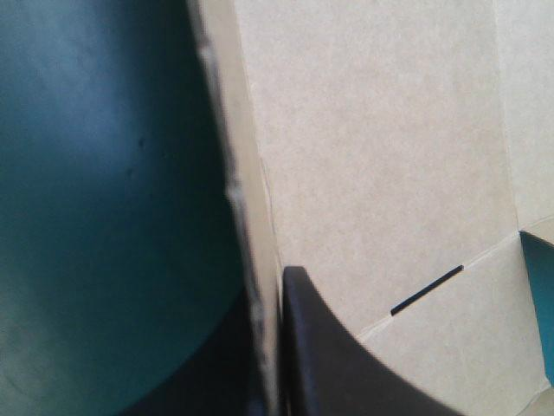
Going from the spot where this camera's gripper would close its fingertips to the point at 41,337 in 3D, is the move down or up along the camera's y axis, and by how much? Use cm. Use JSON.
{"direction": "down", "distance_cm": 3.5}

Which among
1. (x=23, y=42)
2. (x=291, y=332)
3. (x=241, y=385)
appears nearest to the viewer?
(x=241, y=385)

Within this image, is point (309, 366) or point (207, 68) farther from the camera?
point (207, 68)

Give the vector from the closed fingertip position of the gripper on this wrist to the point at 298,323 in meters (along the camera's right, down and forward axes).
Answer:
(0.003, -0.004, -0.034)

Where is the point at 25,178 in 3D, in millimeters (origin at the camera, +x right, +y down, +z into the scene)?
(-106, -4, 186)

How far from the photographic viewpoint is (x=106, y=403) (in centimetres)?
19.9

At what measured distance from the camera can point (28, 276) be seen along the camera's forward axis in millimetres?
187

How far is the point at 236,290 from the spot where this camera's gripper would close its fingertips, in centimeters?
10.2

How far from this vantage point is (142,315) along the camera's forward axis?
0.667 feet

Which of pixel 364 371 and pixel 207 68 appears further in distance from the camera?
pixel 207 68

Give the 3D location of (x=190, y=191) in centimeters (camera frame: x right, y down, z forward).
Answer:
(-4.1, 0.2, 20.9)

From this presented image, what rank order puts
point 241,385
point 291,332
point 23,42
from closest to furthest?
1. point 241,385
2. point 291,332
3. point 23,42

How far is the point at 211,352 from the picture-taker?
7.7 cm

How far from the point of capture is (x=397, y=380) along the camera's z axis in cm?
6.6

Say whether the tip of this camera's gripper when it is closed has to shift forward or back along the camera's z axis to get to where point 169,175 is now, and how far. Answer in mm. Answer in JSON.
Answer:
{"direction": "forward", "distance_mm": 86}

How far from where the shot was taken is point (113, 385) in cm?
20.0

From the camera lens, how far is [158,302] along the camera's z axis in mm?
205

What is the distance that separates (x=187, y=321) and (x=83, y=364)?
4.8cm

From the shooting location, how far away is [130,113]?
0.651ft

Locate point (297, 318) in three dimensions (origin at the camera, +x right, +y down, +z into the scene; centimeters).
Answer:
(0.5, 2.7, 8.8)

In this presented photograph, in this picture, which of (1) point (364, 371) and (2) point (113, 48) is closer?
(1) point (364, 371)

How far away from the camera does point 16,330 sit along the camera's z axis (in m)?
0.187

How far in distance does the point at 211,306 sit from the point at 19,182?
10.3 centimetres

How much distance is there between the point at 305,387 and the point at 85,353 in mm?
164

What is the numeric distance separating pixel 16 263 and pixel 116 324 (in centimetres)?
5.0

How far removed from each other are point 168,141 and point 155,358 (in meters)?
0.103

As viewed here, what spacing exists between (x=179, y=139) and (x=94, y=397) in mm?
125
